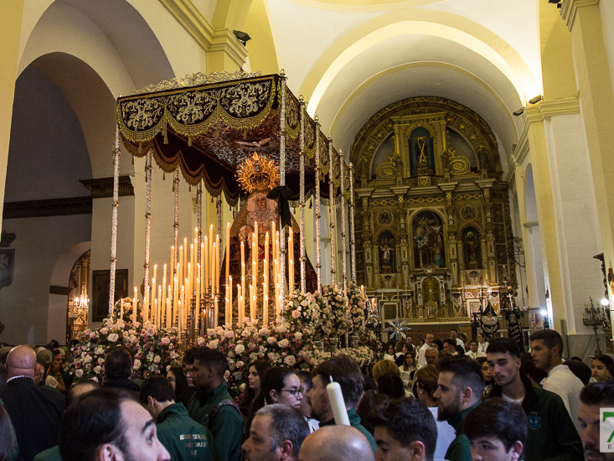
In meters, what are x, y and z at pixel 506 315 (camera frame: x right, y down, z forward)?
(5.81, 2.50, 19.22)

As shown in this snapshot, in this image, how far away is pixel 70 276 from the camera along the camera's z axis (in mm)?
15271

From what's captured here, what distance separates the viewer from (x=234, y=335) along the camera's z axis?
622 centimetres

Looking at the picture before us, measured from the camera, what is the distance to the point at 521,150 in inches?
725

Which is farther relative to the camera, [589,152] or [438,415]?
[589,152]

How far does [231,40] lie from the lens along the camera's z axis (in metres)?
12.1

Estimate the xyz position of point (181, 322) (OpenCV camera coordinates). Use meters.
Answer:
(-1.47, 1.07, 7.26)

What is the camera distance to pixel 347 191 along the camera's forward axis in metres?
12.7

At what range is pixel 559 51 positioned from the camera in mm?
14344

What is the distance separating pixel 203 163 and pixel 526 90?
10.0 metres

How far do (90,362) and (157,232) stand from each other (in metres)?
4.95

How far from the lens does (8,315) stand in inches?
558

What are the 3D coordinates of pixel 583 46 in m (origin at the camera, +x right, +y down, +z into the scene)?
(3.60, -2.41, 8.68)

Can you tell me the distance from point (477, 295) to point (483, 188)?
161 inches

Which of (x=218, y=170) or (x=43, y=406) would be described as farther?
(x=218, y=170)

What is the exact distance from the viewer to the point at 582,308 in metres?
13.1

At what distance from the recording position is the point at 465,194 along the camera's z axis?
2486 centimetres

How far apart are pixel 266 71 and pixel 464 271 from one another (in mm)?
11794

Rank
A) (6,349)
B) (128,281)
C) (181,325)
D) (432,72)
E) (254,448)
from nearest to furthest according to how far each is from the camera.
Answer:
(254,448) → (6,349) → (181,325) → (128,281) → (432,72)

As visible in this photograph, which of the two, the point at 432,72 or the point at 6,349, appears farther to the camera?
the point at 432,72

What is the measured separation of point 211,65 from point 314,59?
6.21 metres

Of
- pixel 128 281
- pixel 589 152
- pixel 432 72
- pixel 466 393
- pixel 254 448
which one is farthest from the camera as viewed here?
pixel 432 72

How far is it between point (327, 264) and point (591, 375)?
1531cm
